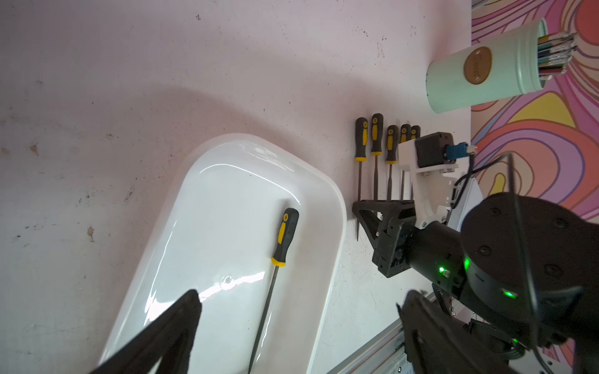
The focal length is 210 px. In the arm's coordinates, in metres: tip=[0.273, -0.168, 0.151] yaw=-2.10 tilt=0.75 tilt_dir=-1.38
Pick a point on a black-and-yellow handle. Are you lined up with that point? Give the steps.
Black-and-yellow handle: pixel (292, 214)
Going straight down, the gripper lands at: (221, 237)
Error right in the picture ~ 0.073 m
Error up in the picture ~ 0.018 m
Picture right, in the arm's axes = (cos(yaw), sin(yaw)) = (cos(-2.10), sin(-2.10)) = (-0.505, -0.863)
Picture up, in the arm's axes = (-sin(yaw), cos(yaw)) = (0.863, -0.505)
Move = error right * picture right + error up * picture up = 0.073 * (-0.505, -0.863) + 0.018 * (0.863, -0.505) = (-0.021, -0.072) m
New position = tip + move = (0.273, -0.168) + (-0.021, -0.072) = (0.252, -0.240) m
Distance to move = sqrt((-0.021)**2 + (-0.072)**2) = 0.075 m
Lined up (within 0.02 m)? 0.075 >= 0.02, so no
